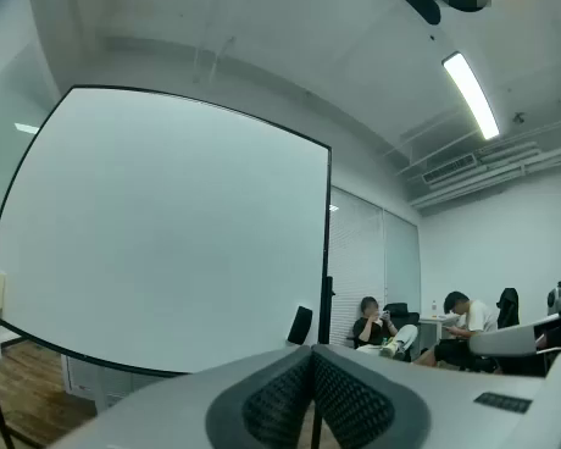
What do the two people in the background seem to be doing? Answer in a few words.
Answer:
Sitting down
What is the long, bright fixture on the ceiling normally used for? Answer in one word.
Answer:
Lighting
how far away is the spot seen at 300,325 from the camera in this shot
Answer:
0.48 meters
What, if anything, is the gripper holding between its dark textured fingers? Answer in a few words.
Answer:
Nothing
